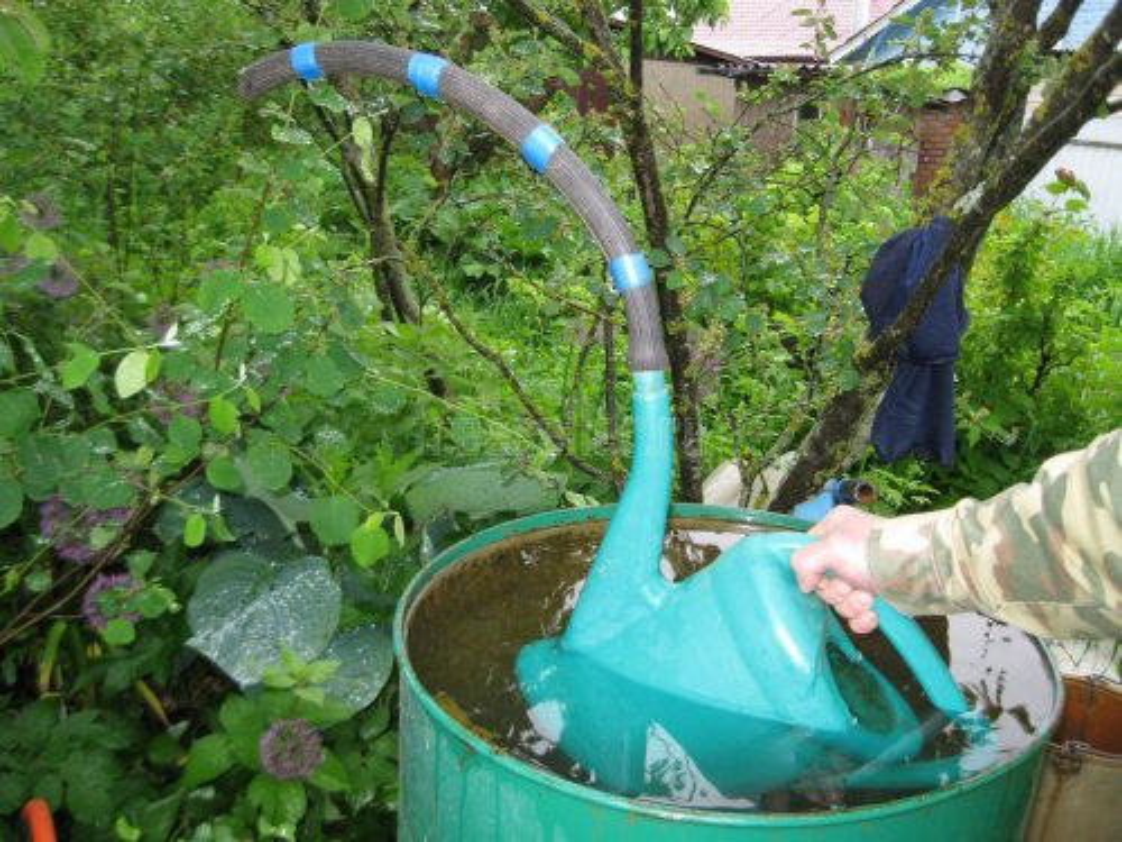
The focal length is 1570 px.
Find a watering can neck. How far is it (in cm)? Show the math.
Location: (631, 528)
Edges: (595, 645), (663, 373)
Size in the image = sqrt((663 - 595)**2 + (645 - 373)**2) = 280 px
Actual size ~ 23.5 cm
Depth = focal length * actual size / size in the image = 1570 * 23.5 / 280 = 131.8 cm
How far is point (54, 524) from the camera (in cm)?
157.4
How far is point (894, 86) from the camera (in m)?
1.91
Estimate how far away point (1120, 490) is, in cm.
105.4
